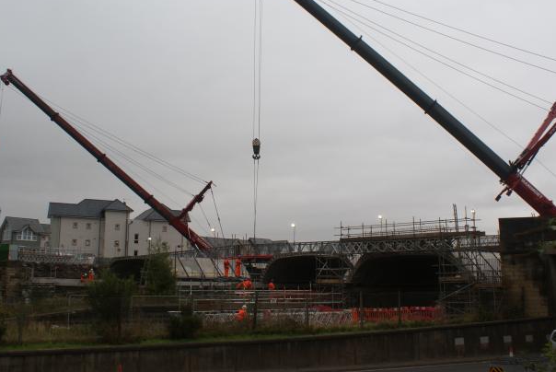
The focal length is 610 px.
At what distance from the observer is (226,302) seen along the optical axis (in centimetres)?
2949

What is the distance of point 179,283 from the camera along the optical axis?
186 ft

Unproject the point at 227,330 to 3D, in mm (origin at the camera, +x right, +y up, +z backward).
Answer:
(-2203, -6331, -27140)

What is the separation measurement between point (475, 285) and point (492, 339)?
8583mm

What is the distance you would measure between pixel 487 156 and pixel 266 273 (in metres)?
30.4

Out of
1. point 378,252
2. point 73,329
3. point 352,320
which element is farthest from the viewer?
point 378,252

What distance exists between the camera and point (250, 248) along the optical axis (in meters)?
65.6

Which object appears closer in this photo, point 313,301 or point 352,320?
point 352,320

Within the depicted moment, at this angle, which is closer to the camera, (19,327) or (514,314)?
(19,327)

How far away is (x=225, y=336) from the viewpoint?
26773 millimetres

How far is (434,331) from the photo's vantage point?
29.5 meters

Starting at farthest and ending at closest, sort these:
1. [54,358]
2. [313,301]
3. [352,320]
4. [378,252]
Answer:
[378,252], [313,301], [352,320], [54,358]

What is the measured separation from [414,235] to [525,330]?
52.3 ft

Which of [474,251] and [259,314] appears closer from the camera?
[259,314]

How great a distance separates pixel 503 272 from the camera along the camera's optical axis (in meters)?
35.4

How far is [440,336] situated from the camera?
29.6m

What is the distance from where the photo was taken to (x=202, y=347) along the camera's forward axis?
23.7 metres

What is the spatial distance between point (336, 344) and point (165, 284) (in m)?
19.8

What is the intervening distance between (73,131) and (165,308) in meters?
41.5

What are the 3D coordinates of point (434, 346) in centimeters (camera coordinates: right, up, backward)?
(749, -765, -2930)

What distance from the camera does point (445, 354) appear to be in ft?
97.0

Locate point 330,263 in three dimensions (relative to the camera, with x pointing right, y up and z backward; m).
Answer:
(5.54, -8.12, -64.02)

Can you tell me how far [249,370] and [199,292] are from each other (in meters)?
16.0
